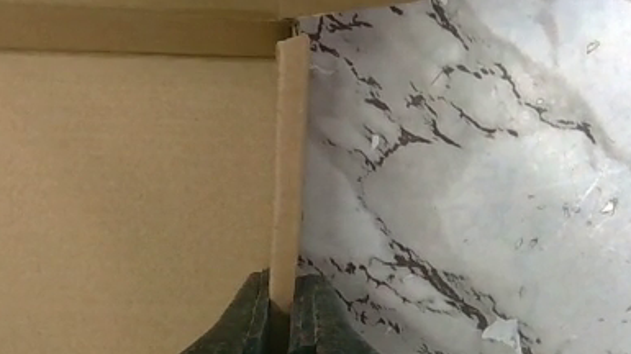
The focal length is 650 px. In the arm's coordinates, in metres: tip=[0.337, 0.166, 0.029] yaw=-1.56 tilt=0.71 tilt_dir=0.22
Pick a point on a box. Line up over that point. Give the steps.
Box: pixel (48, 54)
Spot straight below the gripper: (297, 268)
Gap right in the picture ≈ -0.056 m
Gap up in the picture ≈ 0.053 m
Picture right, in the arm's axes = (cos(yaw), sin(yaw)) = (cos(-1.56), sin(-1.56)) = (0.011, -1.000)
Picture up, in the arm's axes = (-sin(yaw), cos(yaw)) = (1.000, 0.011)
Move = gap right × picture right + gap up × picture up = -0.056 × (0.011, -1.000) + 0.053 × (1.000, 0.011) = (0.052, 0.057) m
Target = tip + move = (0.337, 0.166) + (0.052, 0.057) = (0.389, 0.223) m
Distance to move = √(0.052² + 0.057²) = 0.077 m
Lined up before the move (within 0.02 m)? 0.077 ≥ 0.02, so no
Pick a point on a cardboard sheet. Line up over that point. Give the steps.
Cardboard sheet: pixel (20, 226)
Spot straight below the gripper: (297, 268)
Gap right in the picture ≈ -0.066 m
Gap up in the picture ≈ 0.012 m
Picture right, in the arm's axes = (cos(yaw), sin(yaw)) = (cos(-1.56), sin(-1.56)) = (0.011, -1.000)
Picture up, in the arm's axes = (-sin(yaw), cos(yaw)) = (1.000, 0.011)
Move = gap right × picture right + gap up × picture up = -0.066 × (0.011, -1.000) + 0.012 × (1.000, 0.011) = (0.011, 0.066) m
Target = tip + move = (0.337, 0.166) + (0.011, 0.066) = (0.348, 0.232) m
Distance to move = √(0.011² + 0.066²) = 0.067 m
Lined up before the move (within 0.02 m)? 0.067 ≥ 0.02, so no
